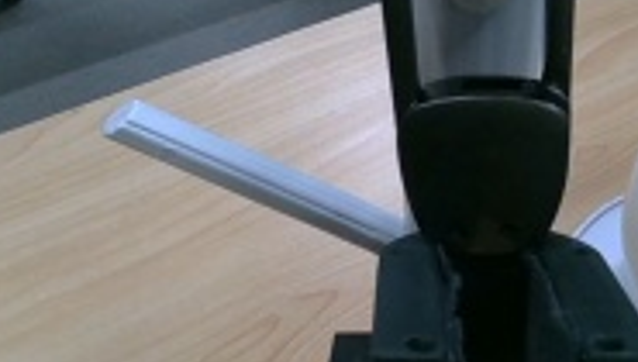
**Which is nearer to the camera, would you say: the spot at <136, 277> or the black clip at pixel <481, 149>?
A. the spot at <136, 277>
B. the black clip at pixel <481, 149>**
B. the black clip at pixel <481, 149>

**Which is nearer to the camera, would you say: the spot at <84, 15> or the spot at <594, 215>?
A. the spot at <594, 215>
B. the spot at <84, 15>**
A. the spot at <594, 215>

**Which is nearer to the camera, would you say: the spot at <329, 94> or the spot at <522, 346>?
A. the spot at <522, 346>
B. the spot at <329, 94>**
A. the spot at <522, 346>

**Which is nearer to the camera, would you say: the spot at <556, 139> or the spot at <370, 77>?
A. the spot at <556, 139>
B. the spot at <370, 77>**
A. the spot at <556, 139>

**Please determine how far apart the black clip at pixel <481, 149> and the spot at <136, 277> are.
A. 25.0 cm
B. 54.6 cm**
A. 25.0 cm

